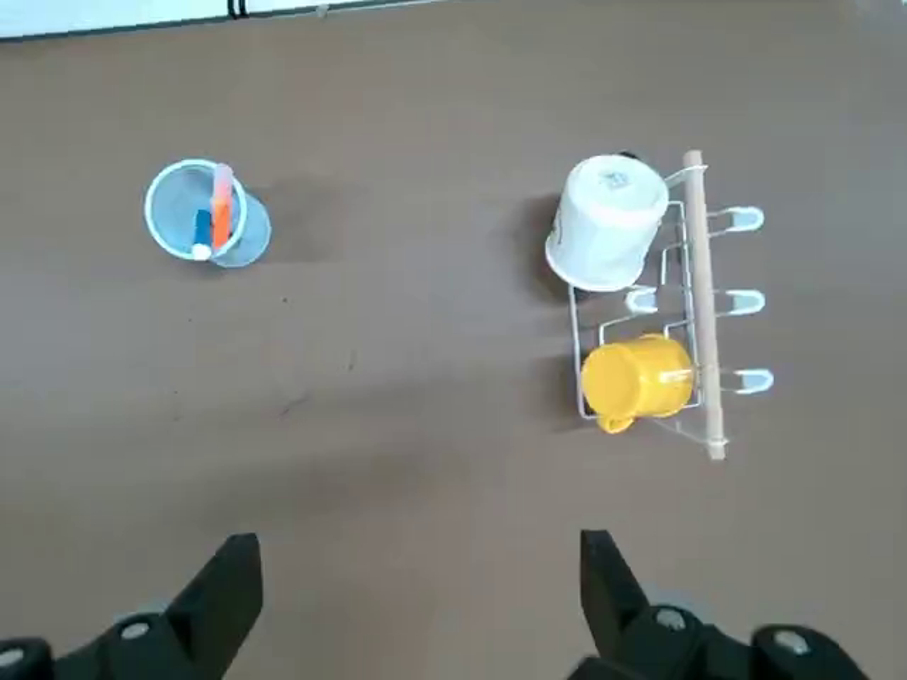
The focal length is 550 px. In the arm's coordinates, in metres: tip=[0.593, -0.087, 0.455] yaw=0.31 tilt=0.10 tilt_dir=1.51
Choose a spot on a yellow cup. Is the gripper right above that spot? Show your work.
Yellow cup: pixel (634, 378)
Where the gripper would land: (434, 382)
Error right in the image: about 0.162 m
Error up in the image: about 0.018 m
Image right, in the arm's axes = (cos(yaw), sin(yaw)) = (cos(0.31), sin(0.31)) = (0.952, 0.305)
Image up, in the arm's axes = (-sin(yaw), cos(yaw)) = (-0.305, 0.952)
Move = error right * image right + error up * image up = 0.162 * (0.952, 0.305) + 0.018 * (-0.305, 0.952) = (0.149, 0.067) m
New position = tip + move = (0.593, -0.087) + (0.149, 0.067) = (0.742, -0.020) m
Distance to move = sqrt(0.149^2 + 0.067^2) = 0.163 m
Lined up (within 0.02 m)? 0.163 >= 0.02, so no
